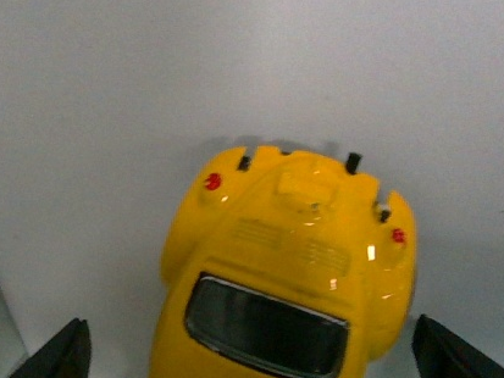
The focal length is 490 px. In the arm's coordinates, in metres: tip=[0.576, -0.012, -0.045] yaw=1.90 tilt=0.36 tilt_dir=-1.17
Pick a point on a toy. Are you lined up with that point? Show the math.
Toy: at (288, 267)
Where the gripper would land: (242, 321)
Offset right in the picture ≈ 0.009 m
Offset up in the picture ≈ 0.023 m
Picture right, in the arm's axes = (cos(yaw), sin(yaw)) = (cos(1.90), sin(1.90)) = (-0.323, 0.946)
Picture up, in the arm's axes = (-sin(yaw), cos(yaw)) = (-0.946, -0.323)
Move = offset right × picture right + offset up × picture up = 0.009 × (-0.323, 0.946) + 0.023 × (-0.946, -0.323) = (-0.025, 0.001) m
New position = tip + move = (0.576, -0.012) + (-0.025, 0.001) = (0.551, -0.011) m
Distance to move = √((-0.025)² + 0.001²) = 0.025 m
Lined up (within 0.02 m)? 0.025 ≥ 0.02, so no
